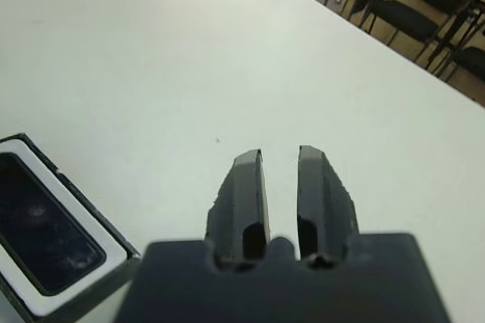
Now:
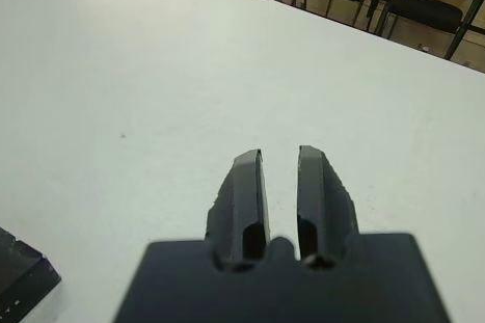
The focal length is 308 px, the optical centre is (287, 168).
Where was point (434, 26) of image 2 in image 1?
out of view
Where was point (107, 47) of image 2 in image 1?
[211, 42]
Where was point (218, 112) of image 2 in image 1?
[305, 135]
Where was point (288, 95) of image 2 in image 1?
[370, 133]
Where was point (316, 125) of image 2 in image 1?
[395, 172]
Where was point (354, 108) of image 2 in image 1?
[432, 164]
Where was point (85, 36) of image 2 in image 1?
[192, 26]
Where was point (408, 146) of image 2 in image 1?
[482, 219]
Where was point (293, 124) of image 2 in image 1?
[374, 165]
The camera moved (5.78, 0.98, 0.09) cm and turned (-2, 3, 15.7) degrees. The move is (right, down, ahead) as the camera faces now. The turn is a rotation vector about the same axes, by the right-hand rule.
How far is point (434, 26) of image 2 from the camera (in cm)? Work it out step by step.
Same point in image 1: out of view, so can't triangulate
Depth by eye ≈ 191.5 cm
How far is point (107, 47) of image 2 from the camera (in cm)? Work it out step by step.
Same point in image 1: (211, 42)
Lens distortion: small
Without the rotation = (211, 42) rotated by (2, -3, -15.7) degrees = (159, 56)
Shift in x = 159 - 107 = 52 px
Pixels from centre = 159 - 287 = -128 px
Depth = (focal length · move right - pixels from centre · move ahead) / shift = (308 · 5.78 - (-128) · 0.09) / 52 = (1780.24 - (-11.52)) / 52 = 1791.76 / 52 = 34.5 cm
